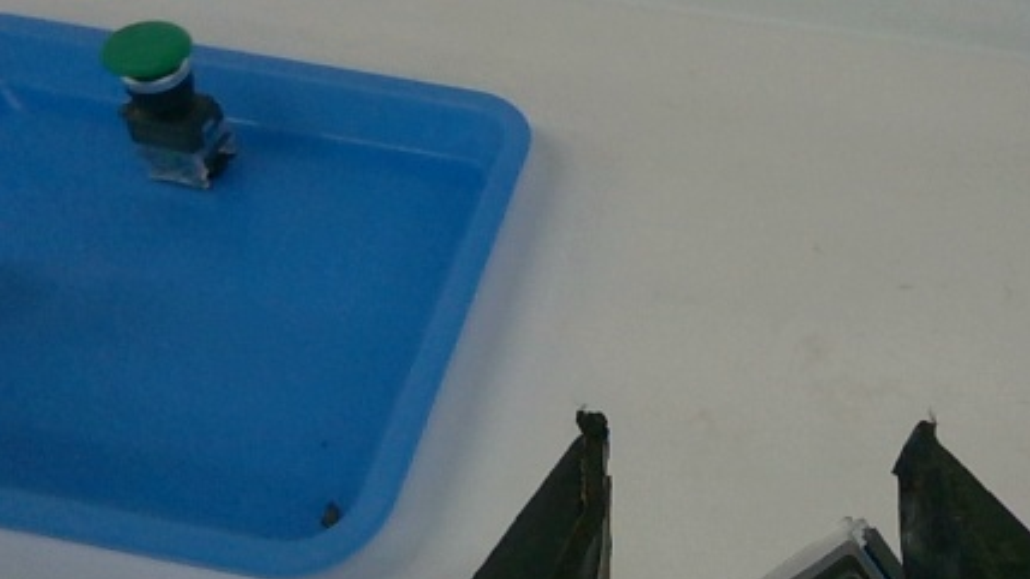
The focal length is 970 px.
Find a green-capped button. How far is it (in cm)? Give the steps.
Location: (147, 49)
Edge pixels: (101, 58), (191, 43)
Size in the image = sqrt((191 - 101)^2 + (58 - 43)^2) = 91 px
True size ≈ 3.8 cm
Depth = focal length * true size / size in the image = 970 * 3.8 / 91 = 40.5 cm
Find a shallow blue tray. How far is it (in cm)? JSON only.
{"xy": [162, 371], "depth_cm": 40.1}
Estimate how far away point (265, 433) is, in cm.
38.5
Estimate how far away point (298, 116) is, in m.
0.50
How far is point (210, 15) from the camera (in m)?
0.57
